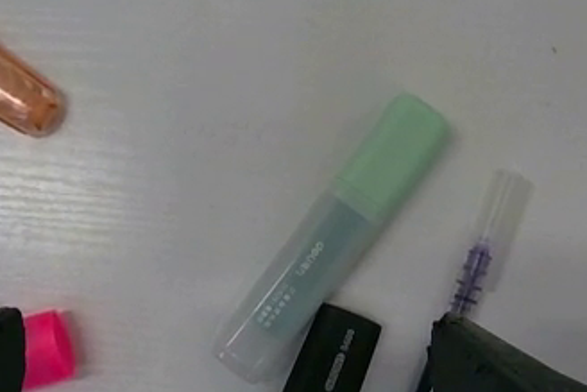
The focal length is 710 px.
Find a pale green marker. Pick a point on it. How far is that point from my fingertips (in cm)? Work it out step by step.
Where the fingertips would meet: pixel (224, 327), depth: about 14.9 cm
Pale green marker: pixel (398, 153), depth: about 24.7 cm
Ahead = object depth - fingertip depth = 24.7 - 14.9 = 9.8 cm
Right of the fingertips: about 5.7 cm
Down from the fingertips: about -4.8 cm
Total distance = sqrt(ahead^2 + right^2 + down^2) = sqrt(9.8^2 + 5.7^2 + (-4.8)^2) = 12.3 cm
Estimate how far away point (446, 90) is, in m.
0.263
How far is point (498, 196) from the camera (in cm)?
26.3
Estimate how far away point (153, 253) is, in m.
0.265
